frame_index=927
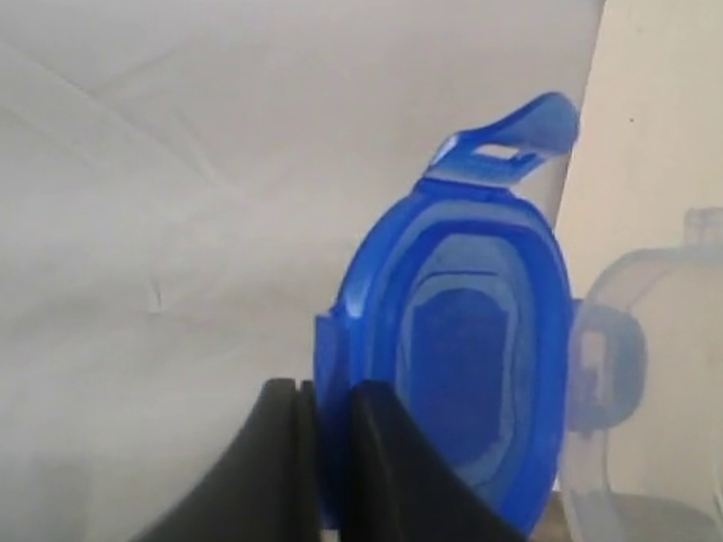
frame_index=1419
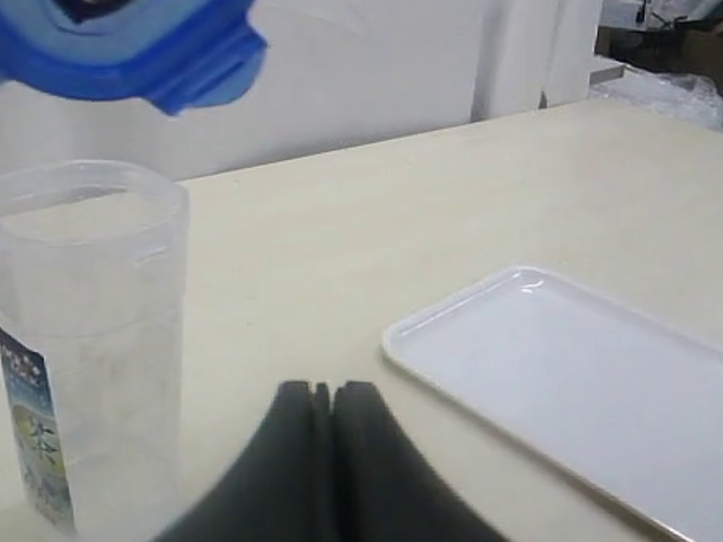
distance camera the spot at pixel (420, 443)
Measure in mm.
Approx. 437 millimetres.
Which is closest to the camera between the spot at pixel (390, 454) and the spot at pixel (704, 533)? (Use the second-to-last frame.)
The spot at pixel (390, 454).
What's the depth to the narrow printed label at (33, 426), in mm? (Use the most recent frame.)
Approx. 304 millimetres.
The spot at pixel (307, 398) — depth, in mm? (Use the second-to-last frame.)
Approx. 107 millimetres.
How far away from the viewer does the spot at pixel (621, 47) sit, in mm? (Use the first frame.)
Approx. 488 millimetres.
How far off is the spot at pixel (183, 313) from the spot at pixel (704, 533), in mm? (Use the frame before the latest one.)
Approx. 317 millimetres.
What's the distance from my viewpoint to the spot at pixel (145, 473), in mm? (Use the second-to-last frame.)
Approx. 510 millimetres.
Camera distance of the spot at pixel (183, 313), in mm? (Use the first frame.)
Approx. 493 millimetres.
